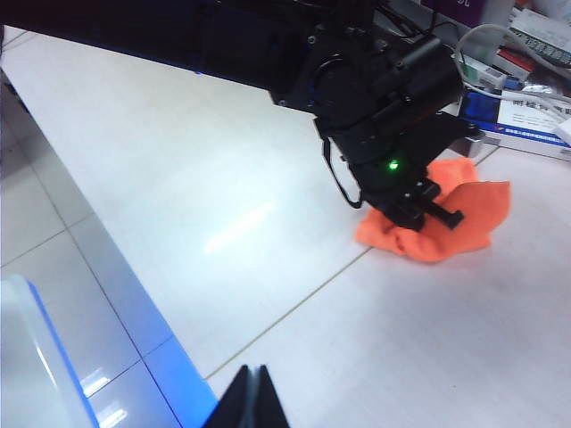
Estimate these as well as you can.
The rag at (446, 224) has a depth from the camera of 397 mm.
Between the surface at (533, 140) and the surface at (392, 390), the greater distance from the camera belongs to the surface at (533, 140).
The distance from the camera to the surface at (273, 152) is 600 mm.
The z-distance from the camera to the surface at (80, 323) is 1320 mm.
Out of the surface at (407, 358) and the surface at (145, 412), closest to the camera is the surface at (407, 358).
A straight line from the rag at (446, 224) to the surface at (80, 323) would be 1290 mm long.
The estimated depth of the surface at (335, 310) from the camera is 450 mm.
